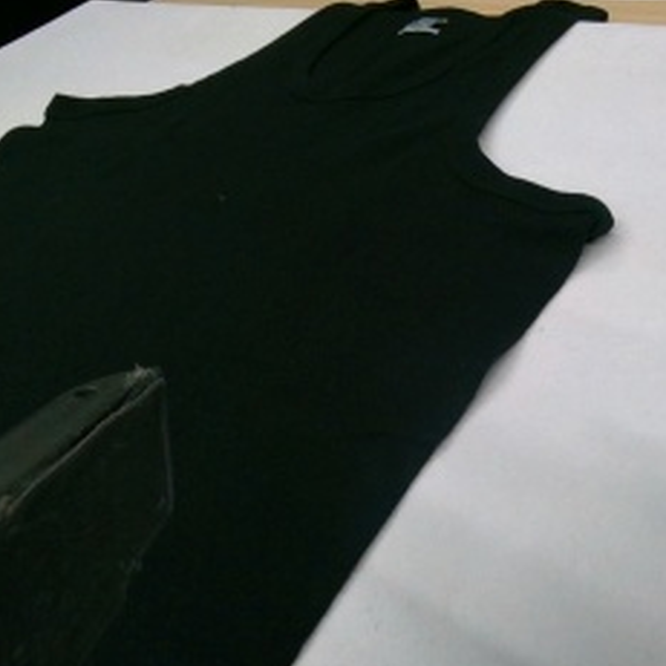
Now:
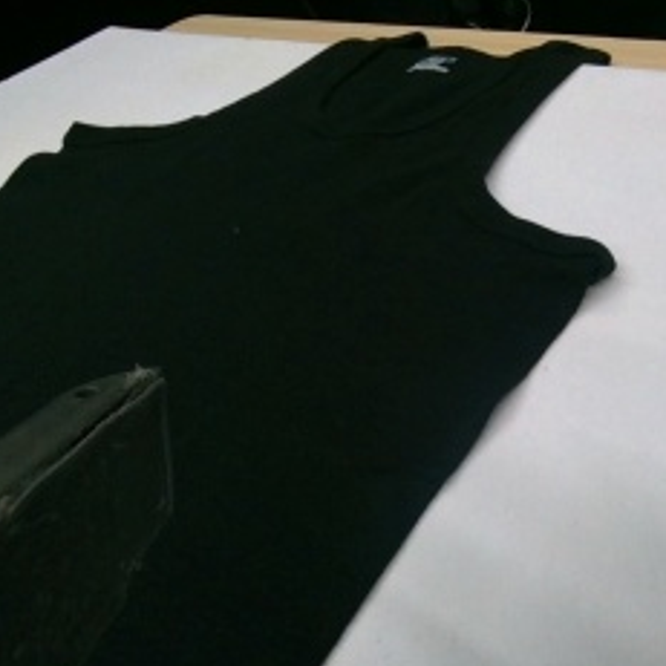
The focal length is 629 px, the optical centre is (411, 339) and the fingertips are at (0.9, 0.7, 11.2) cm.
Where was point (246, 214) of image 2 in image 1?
[232, 182]
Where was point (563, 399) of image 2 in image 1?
[559, 358]
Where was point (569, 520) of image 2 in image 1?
[565, 483]
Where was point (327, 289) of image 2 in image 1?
[315, 255]
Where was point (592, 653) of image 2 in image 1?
[587, 622]
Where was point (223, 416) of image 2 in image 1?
[210, 386]
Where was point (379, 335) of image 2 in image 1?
[369, 299]
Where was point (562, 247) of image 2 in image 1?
[558, 204]
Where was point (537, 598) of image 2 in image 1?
[532, 564]
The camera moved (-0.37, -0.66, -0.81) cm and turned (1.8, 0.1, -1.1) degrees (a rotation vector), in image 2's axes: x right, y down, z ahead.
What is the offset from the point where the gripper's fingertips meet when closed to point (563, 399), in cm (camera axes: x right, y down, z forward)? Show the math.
Same point in image 1: (559, 358)
Lens distortion: small
Corrected for the turn = (559, 358) rotated by (-1.8, -0.1, 1.1) degrees = (557, 381)
Parallax in y = 381 - 399 = -18 px
Pixels from centre = 381 - 339 = 42 px
Depth = (focal length * move down - pixels from centre * move ahead) / parallax = (629 * (-0.66) - 42 * (-0.81)) / (-18) = (-415.14 - (-34.02)) / (-18) = -381.12 / (-18) = 21.2 cm
Right of the camera = (x - centre x) * depth / focal length = (563 - 411) * 21.2 / 629 = 5.1 cm
Down from the camera = (y - centre y) * depth / focal length = (399 - 339) * 21.2 / 629 = 2.0 cm
From the fingertips = (right, down, depth) - fingertips = (5.1, 2.0, 21.2) - (0.9, 0.7, 11.2) = (4.2, 1.3, 10.0) cm
Would the fingertips close on that exact spot? no
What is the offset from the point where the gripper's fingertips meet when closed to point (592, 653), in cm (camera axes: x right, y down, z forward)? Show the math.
Same point in image 1: (587, 622)
Lens distortion: small
Corrected for the turn = (587, 622) rotated by (-1.8, -0.1, 1.1) degrees = (583, 649)
Parallax in x = 583 - 592 = -9 px, too small to triangulate
Depth: about 15.3 cm
Right of the camera = (x - centre x) * depth / focal length = (592 - 411) * 15.3 / 629 = 4.4 cm
Down from the camera = (y - centre y) * depth / focal length = (653 - 339) * 15.3 / 629 = 7.6 cm
From the fingertips = (right, down, depth) - fingertips = (4.4, 7.6, 15.3) - (0.9, 0.7, 11.2) = (3.5, 6.9, 4.1) cm
Would the fingertips close on that exact spot? no
